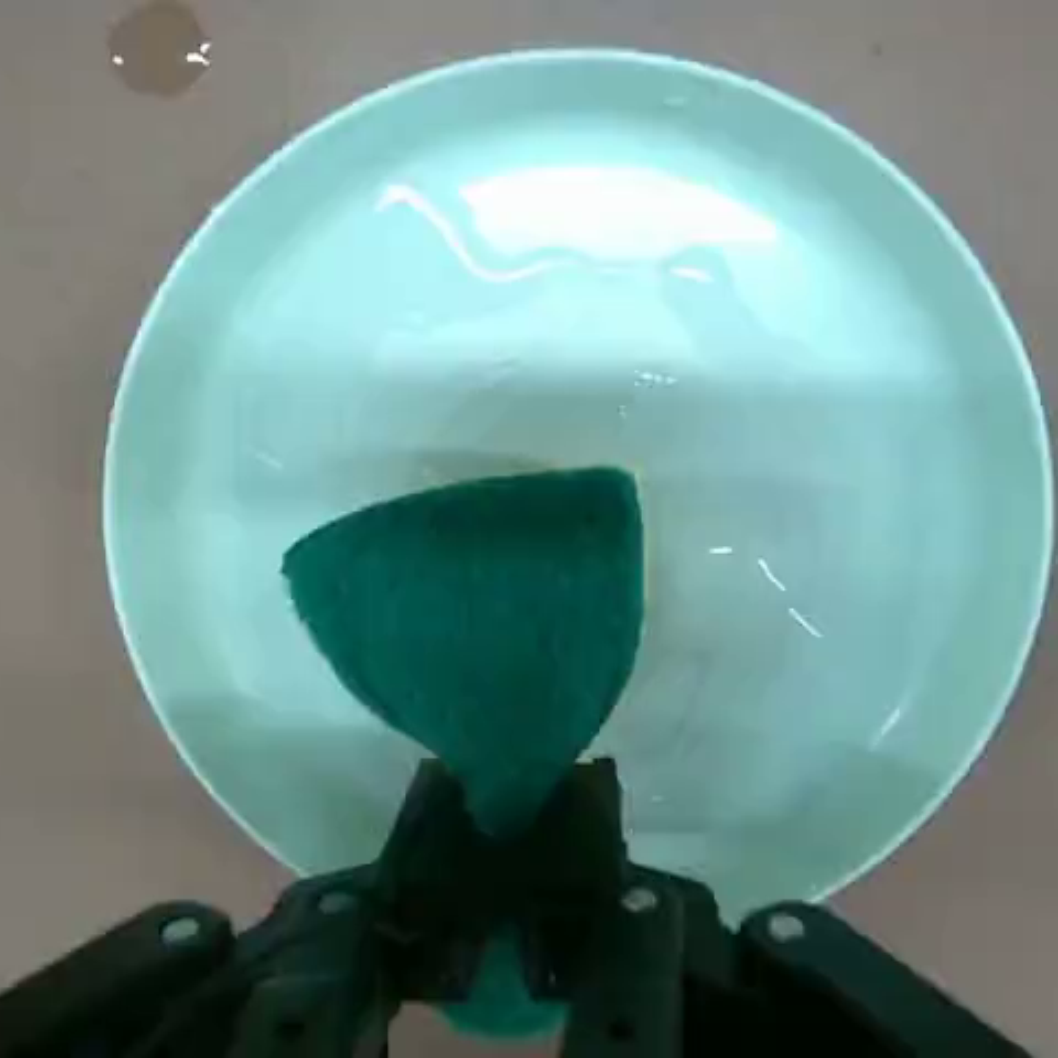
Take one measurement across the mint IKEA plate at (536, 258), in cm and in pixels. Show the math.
Real span ≈ 18.0 cm
Edge pixels: (112, 423), (1050, 523)
Span in the image = √((1050 − 112)² + (523 − 423)²) = 943 px
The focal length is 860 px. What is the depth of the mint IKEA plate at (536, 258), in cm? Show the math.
Distance from the camera = focal length × real span / span in the image = 860 × 18.0 / 943 = 16.4 cm
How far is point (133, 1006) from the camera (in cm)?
8.6
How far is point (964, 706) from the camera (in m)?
0.174
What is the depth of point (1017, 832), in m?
0.200
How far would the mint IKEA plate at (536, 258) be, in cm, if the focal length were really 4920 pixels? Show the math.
Distance from the camera = focal length × real span / span in the image = 4920 × 18.0 / 943 = 93.9 cm
